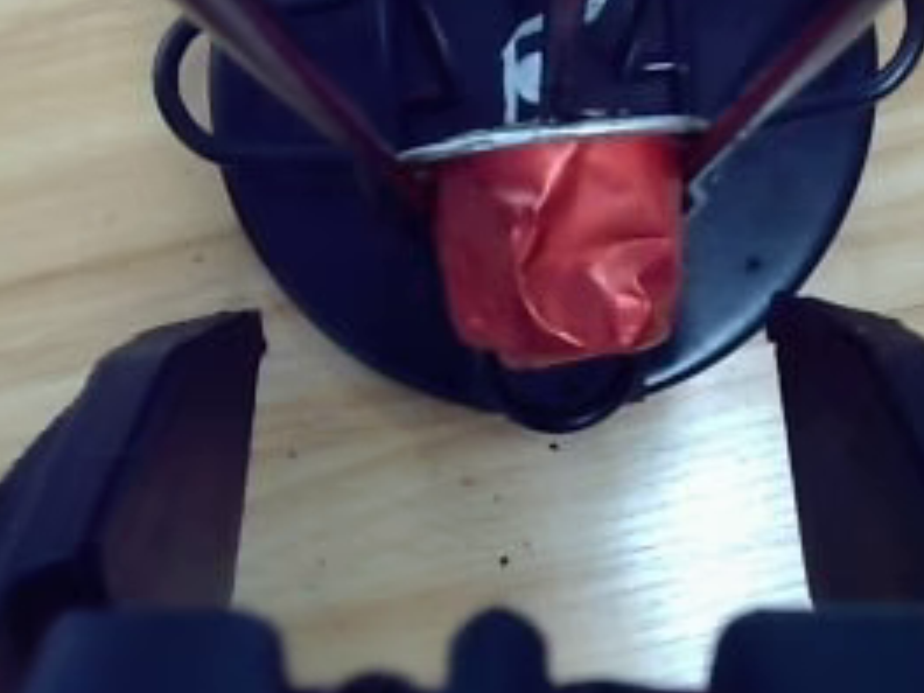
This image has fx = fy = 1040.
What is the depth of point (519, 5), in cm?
17.2
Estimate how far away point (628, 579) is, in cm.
18.3
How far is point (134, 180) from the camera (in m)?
0.181
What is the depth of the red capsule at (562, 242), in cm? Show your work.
Physical size ≈ 2.8 cm
Edge pixels: (552, 130), (574, 363)
Size in the image = √((574 − 552)² + (363 − 130)²) = 234 px
Depth = focal length × physical size / size in the image = 1040 × 2.8 / 234 = 12.4 cm
